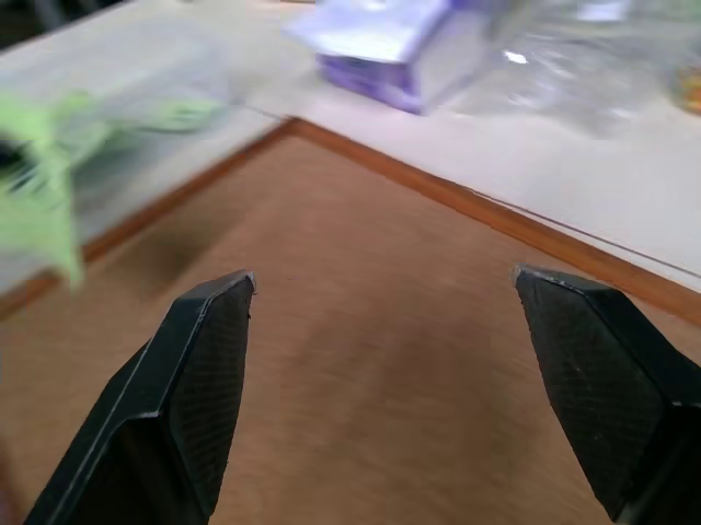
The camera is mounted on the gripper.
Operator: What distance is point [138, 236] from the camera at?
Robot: 0.299 meters
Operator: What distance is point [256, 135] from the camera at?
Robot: 0.396 meters
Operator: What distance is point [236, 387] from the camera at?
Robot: 0.086 meters
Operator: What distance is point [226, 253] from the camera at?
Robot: 0.277 meters
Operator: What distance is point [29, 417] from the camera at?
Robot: 0.214 meters
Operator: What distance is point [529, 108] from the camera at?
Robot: 0.343 meters
